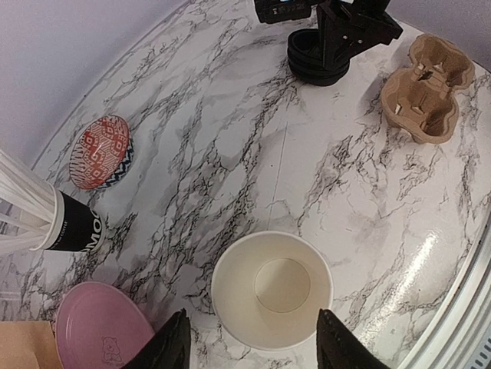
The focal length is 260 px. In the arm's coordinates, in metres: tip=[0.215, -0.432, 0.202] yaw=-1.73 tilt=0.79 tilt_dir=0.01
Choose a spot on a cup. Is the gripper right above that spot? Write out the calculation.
Cup: pixel (271, 290)
Spot straight below the gripper: (282, 295)
Gap right in the picture ≈ -0.011 m
Gap up in the picture ≈ 0.005 m
Picture right, in the arm's axes = (cos(yaw), sin(yaw)) = (cos(-1.73), sin(-1.73)) = (-0.159, -0.987)
Picture up, in the arm's axes = (-sin(yaw), cos(yaw)) = (0.987, -0.159)
Move = gap right × picture right + gap up × picture up = -0.011 × (-0.159, -0.987) + 0.005 × (0.987, -0.159) = (0.007, 0.010) m
Target = tip + move = (0.215, -0.432) + (0.007, 0.010) = (0.222, -0.422) m
Distance to move = √(0.007² + 0.010²) = 0.012 m
Lined up (within 0.02 m)? 0.012 < 0.02, so yes
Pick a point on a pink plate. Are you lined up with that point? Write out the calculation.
Pink plate: pixel (103, 332)
Spot straight below the gripper: (282, 295)
Gap right in the picture ≈ -0.245 m
Gap up in the picture ≈ -0.070 m
Picture right, in the arm's axes = (cos(yaw), sin(yaw)) = (cos(-1.73), sin(-1.73)) = (-0.159, -0.987)
Picture up, in the arm's axes = (-sin(yaw), cos(yaw)) = (0.987, -0.159)
Move = gap right × picture right + gap up × picture up = -0.245 × (-0.159, -0.987) + (-0.070) × (0.987, -0.159) = (-0.030, 0.253) m
Target = tip + move = (0.215, -0.432) + (-0.030, 0.253) = (0.185, -0.179) m
Distance to move = √((-0.030)² + 0.253²) = 0.255 m
Lined up (within 0.02 m)? 0.255 ≥ 0.02, so no
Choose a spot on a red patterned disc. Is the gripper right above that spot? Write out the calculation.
Red patterned disc: pixel (100, 151)
Spot straight below the gripper: (282, 295)
Gap right in the picture ≈ -0.277 m
Gap up in the picture ≈ 0.204 m
Picture right, in the arm's axes = (cos(yaw), sin(yaw)) = (cos(-1.73), sin(-1.73)) = (-0.159, -0.987)
Picture up, in the arm's axes = (-sin(yaw), cos(yaw)) = (0.987, -0.159)
Move = gap right × picture right + gap up × picture up = -0.277 × (-0.159, -0.987) + 0.204 × (0.987, -0.159) = (0.245, 0.241) m
Target = tip + move = (0.215, -0.432) + (0.245, 0.241) = (0.460, -0.191) m
Distance to move = √(0.245² + 0.241²) = 0.344 m
Lined up (within 0.02 m)? 0.344 ≥ 0.02, so no
